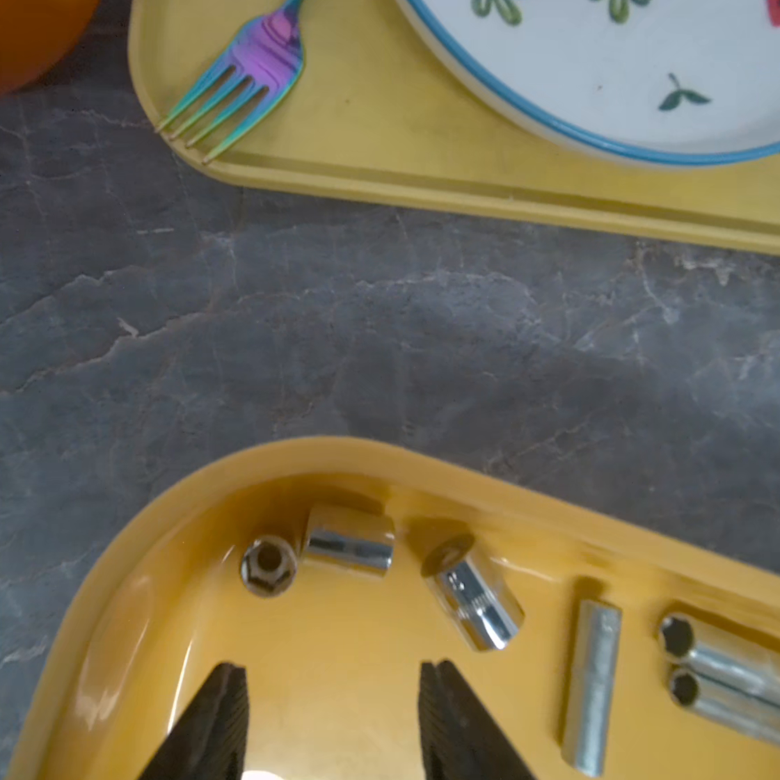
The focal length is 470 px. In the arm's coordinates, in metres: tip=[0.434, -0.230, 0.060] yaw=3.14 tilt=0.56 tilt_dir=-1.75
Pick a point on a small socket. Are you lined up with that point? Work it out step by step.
Small socket: at (268, 567)
Where the gripper would land: (315, 608)
Error right in the image ≈ -0.014 m
Error up in the image ≈ 0.015 m
Image right, in the arm's axes = (cos(yaw), sin(yaw)) = (cos(3.14), sin(3.14)) = (-1.000, 0.002)
Image up, in the arm's axes = (-sin(yaw), cos(yaw)) = (-0.002, -1.000)
Move = error right * image right + error up * image up = -0.014 * (-1.000, 0.002) + 0.015 * (-0.002, -1.000) = (0.014, -0.015) m
Goal = tip + move = (0.434, -0.230) + (0.014, -0.015) = (0.448, -0.245) m
Length of the move = sqrt(0.014^2 + (-0.015)^2) = 0.021 m
Lined up (within 0.02 m)? 0.021 >= 0.02, so no
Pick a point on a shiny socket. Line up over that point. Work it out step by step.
Shiny socket: at (463, 576)
Where the gripper would land: (315, 608)
Error right in the image ≈ 0.040 m
Error up in the image ≈ 0.011 m
Image right, in the arm's axes = (cos(yaw), sin(yaw)) = (cos(3.14), sin(3.14)) = (-1.000, 0.002)
Image up, in the arm's axes = (-sin(yaw), cos(yaw)) = (-0.002, -1.000)
Move = error right * image right + error up * image up = 0.040 * (-1.000, 0.002) + 0.011 * (-0.002, -1.000) = (-0.040, -0.011) m
Goal = tip + move = (0.434, -0.230) + (-0.040, -0.011) = (0.394, -0.241) m
Length of the move = sqrt((-0.040)^2 + (-0.011)^2) = 0.041 m
Lined up already (within 0.02 m)? 0.041 >= 0.02, so no
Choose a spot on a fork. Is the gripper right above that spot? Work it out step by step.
Fork: at (259, 66)
Where the gripper would land: (315, 608)
Error right in the image ≈ -0.018 m
Error up in the image ≈ 0.159 m
Image right, in the arm's axes = (cos(yaw), sin(yaw)) = (cos(3.14), sin(3.14)) = (-1.000, 0.002)
Image up, in the arm's axes = (-sin(yaw), cos(yaw)) = (-0.002, -1.000)
Move = error right * image right + error up * image up = -0.018 * (-1.000, 0.002) + 0.159 * (-0.002, -1.000) = (0.018, -0.159) m
Goal = tip + move = (0.434, -0.230) + (0.018, -0.159) = (0.452, -0.389) m
Length of the move = sqrt(0.018^2 + (-0.159)^2) = 0.160 m
Lined up (within 0.02 m)? 0.160 >= 0.02, so no
